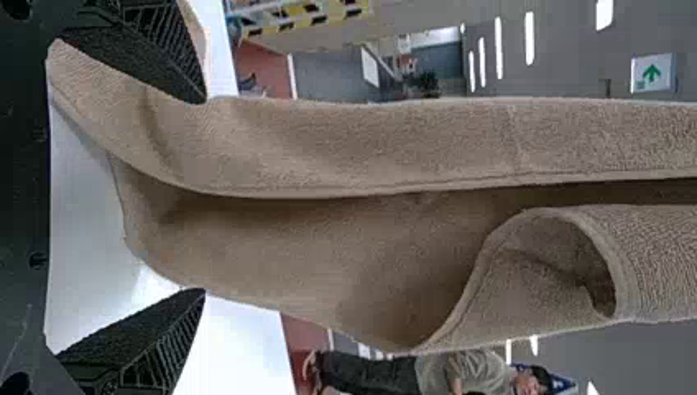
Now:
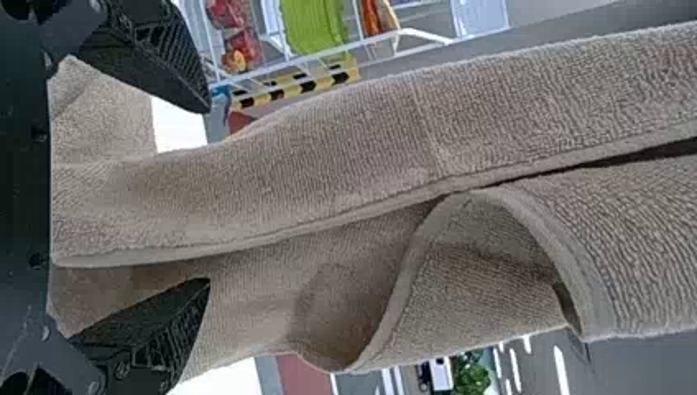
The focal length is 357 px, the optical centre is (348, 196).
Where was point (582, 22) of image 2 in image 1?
out of view
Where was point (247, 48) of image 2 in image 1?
out of view
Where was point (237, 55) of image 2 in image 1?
out of view
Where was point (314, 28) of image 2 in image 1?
out of view
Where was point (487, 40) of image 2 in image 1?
out of view
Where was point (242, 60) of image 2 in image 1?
out of view
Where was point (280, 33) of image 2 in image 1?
out of view
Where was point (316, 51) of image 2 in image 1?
out of view
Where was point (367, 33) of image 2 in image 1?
out of view
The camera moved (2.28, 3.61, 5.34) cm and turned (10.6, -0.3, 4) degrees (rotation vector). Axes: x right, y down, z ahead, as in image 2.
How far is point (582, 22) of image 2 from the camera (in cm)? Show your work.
Same point in image 1: out of view, so can't triangulate
Estimated depth ≈ 178.9 cm
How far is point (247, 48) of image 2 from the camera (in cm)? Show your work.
Same point in image 1: out of view, so can't triangulate
Estimated depth ≈ 137.3 cm
